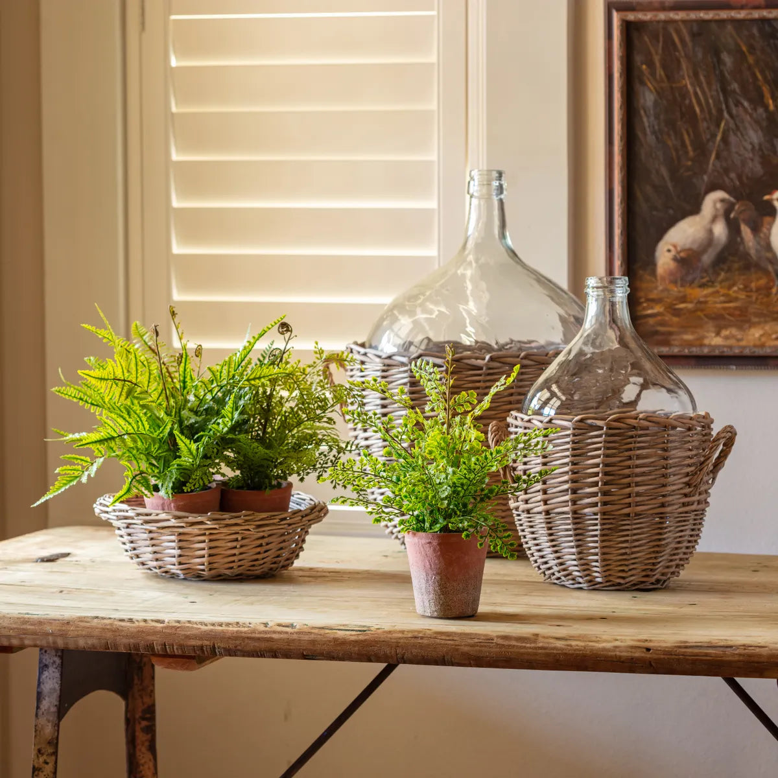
From where the picture was taken, the spot at (216, 288) is about 2.7 metres away.
Seen from the camera, the large glass demijohn at (480, 293) lies at a depth of 2.1 metres.
The camera sees the tall wicker basket with handle at (618, 495) at a depth of 1.8 metres.
Between the terracotta pot at (446, 573) and the woven wicker basket behind bottle at (465, 378), the one closer to the camera is the terracotta pot.
The nearer to the camera, of the spot at (685, 449) and the spot at (768, 401), is the spot at (685, 449).
The scene depth at the spot at (577, 471) is 1.8 metres.
